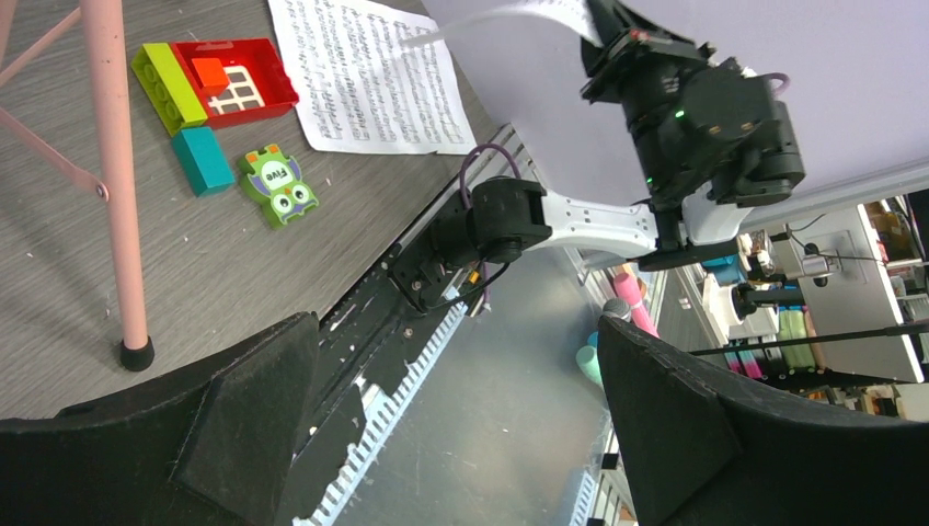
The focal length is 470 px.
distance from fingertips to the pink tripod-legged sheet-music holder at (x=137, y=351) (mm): 276
